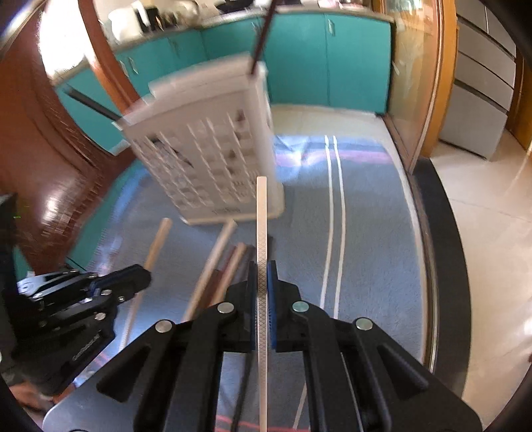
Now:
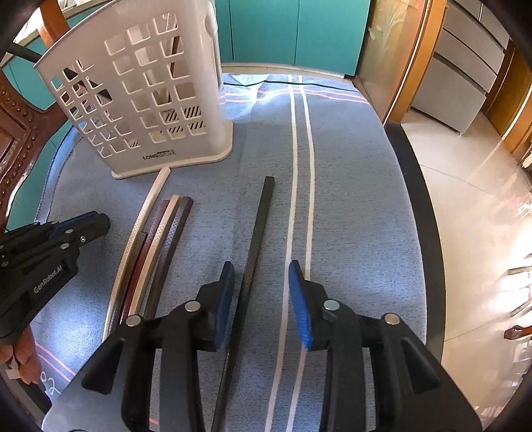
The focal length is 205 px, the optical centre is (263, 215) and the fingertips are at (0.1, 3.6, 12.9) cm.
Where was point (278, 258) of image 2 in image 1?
[316, 291]
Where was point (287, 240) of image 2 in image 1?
[324, 279]
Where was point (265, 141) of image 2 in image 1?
[309, 201]
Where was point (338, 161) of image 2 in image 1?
[363, 219]
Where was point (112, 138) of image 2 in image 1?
[188, 194]
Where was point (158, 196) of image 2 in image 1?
[226, 243]
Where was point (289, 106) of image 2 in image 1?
[327, 170]
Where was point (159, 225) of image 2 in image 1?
[228, 265]
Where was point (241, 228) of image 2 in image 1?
[291, 269]
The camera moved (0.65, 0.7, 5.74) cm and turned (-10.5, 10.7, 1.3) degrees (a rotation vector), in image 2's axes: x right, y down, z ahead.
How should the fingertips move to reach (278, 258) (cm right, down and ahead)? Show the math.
In image 1: (316, 291)
Lens distortion: too large to triangulate
Depth ≈ 12.8 cm
Right of the camera = (x - centre x) × depth / focal length = (278 - 263) × 12.8 / 205 = 0.9 cm
Down from the camera = (y - centre y) × depth / focal length = (258 - 215) × 12.8 / 205 = 2.7 cm
From the fingertips = (right, down, depth) - fingertips = (0.9, 2.7, 12.8) - (0.1, 3.6, 12.9) = (0.8, -0.9, -0.1) cm
Would closing now pinch that exact spot? yes
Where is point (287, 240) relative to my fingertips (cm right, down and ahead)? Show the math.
In image 1: (324, 279)
Lens distortion: small
Without the rotation = (324, 279) rotated by (10.5, -10.7, -1.3) degrees = (283, 237)
Parallax in x = 283 - 287 = -4 px, too small to triangulate
Depth ≈ 13.3 cm
Right of the camera = (x - centre x) × depth / focal length = (287 - 263) × 13.3 / 205 = 1.6 cm
Down from the camera = (y - centre y) × depth / focal length = (240 - 215) × 13.3 / 205 = 1.6 cm
From the fingertips = (right, down, depth) - fingertips = (1.6, 1.6, 13.3) - (0.1, 3.6, 12.9) = (1.5, -2.0, 0.4) cm
Would closing now pinch that exact spot? no
